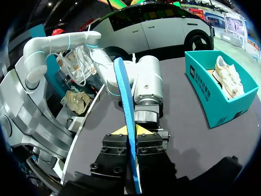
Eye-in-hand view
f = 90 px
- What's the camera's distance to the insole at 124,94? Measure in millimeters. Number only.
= 90
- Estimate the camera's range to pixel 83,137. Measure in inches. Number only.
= 14.3
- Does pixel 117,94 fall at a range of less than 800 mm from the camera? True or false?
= true
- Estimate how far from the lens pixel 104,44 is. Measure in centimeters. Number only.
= 221.1
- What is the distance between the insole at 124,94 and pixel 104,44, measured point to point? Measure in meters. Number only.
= 2.733
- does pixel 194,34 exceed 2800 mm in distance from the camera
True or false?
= false
